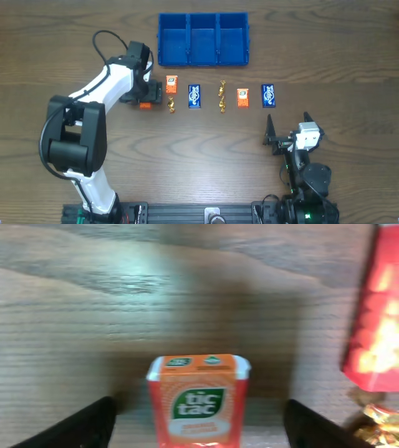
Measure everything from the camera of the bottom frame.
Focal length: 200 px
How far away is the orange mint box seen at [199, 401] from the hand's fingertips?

19 mm in a straight line.

